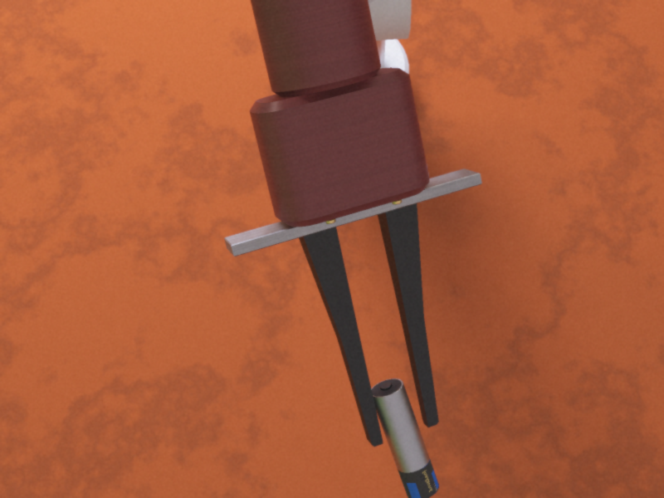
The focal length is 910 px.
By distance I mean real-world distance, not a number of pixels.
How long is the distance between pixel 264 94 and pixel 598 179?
0.323 metres

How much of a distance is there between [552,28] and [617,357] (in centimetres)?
33.8

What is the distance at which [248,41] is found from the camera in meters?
0.903

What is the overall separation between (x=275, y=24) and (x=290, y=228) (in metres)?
0.094

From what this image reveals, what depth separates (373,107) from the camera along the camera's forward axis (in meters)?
0.419

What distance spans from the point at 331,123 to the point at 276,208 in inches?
1.95

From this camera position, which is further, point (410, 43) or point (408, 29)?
point (410, 43)

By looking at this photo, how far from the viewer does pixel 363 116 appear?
1.374 ft

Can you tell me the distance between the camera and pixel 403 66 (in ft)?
2.776

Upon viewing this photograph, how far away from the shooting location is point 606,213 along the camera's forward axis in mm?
821

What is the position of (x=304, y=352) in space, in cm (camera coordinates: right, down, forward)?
(-2.4, 8.7, 77.3)

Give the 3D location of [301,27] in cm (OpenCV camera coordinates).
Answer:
(-1.3, -9.7, 39.9)

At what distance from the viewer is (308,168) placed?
0.416 m

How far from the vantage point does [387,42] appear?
33.75 inches

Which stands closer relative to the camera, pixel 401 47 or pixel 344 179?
pixel 344 179

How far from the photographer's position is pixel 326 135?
41.6cm
